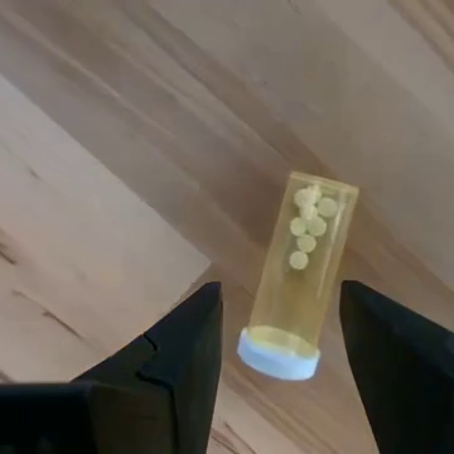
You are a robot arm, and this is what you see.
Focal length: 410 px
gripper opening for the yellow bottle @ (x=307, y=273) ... 2.5 cm
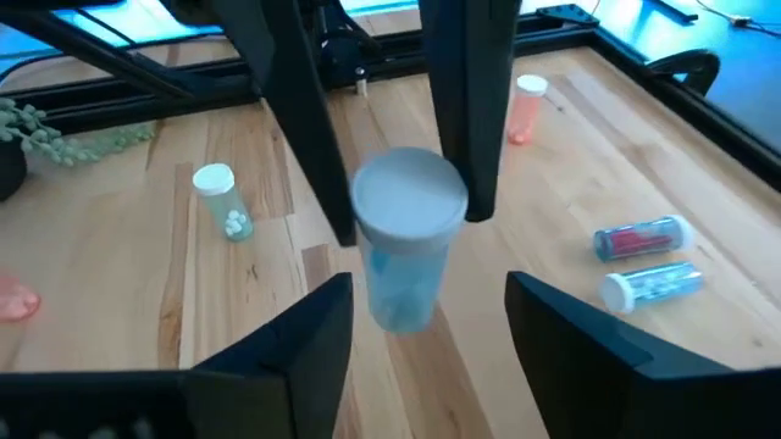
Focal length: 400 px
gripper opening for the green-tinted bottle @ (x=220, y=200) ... 2.4 cm
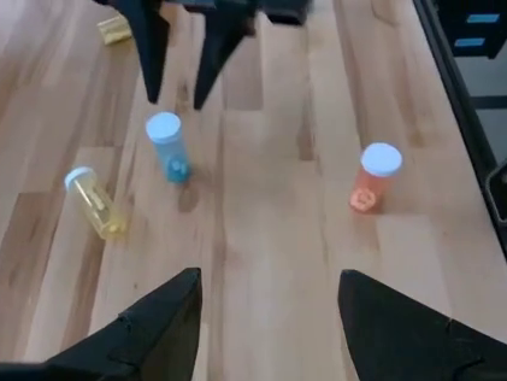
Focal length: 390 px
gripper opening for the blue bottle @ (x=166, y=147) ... 2.2 cm
